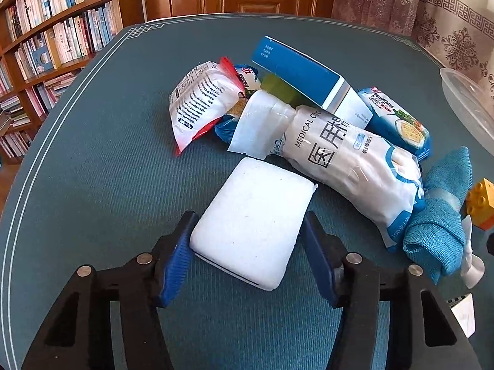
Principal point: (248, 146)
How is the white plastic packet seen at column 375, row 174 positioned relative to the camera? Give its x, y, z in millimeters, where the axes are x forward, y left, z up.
(104, -67, -9)
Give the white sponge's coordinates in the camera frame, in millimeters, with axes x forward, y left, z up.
(94, 2, -34)
